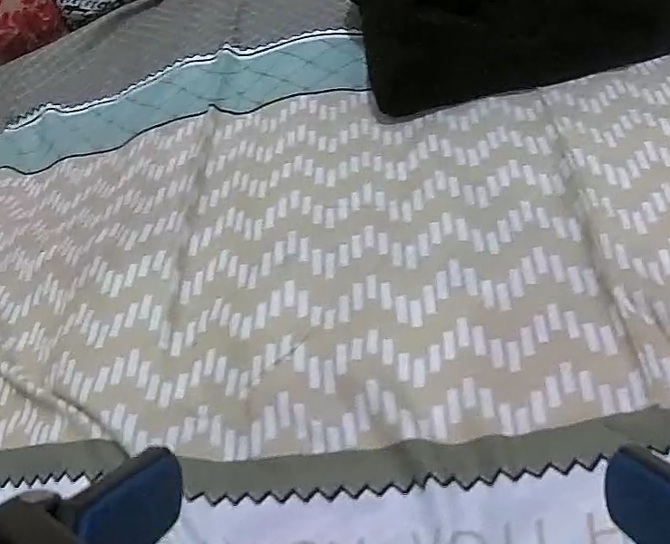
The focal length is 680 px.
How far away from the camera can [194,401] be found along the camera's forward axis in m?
0.293

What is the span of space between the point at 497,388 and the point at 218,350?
129 millimetres

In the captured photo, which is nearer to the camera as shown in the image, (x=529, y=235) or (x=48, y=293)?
(x=529, y=235)

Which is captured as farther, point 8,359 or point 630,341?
point 8,359

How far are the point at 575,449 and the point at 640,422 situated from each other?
0.088 ft

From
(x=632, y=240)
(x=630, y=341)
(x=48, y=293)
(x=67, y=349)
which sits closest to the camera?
(x=630, y=341)

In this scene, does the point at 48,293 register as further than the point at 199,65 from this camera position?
No

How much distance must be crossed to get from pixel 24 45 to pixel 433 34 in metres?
0.482

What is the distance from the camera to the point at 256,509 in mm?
249

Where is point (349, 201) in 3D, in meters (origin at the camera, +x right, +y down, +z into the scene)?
(0.008, -0.037, 0.360)

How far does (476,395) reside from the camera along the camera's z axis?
10.20 inches

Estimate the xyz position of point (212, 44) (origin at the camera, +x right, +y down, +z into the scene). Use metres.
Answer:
(-0.102, -0.185, 0.526)

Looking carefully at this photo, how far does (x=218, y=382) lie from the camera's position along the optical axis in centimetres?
29.7

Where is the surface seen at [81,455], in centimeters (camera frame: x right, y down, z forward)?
(-11.7, 8.2, 28.4)

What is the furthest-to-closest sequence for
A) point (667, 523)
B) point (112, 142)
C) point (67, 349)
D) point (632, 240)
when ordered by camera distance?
point (112, 142) → point (67, 349) → point (632, 240) → point (667, 523)

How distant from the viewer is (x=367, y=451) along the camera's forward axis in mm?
255

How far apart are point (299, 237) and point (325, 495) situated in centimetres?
14.4

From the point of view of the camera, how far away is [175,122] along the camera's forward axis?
46.1 centimetres

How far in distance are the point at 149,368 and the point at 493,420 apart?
0.161m

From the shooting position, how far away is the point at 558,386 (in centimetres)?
25.1

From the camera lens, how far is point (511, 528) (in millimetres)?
217

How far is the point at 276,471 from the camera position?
258 millimetres

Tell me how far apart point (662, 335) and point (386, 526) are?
0.133 m
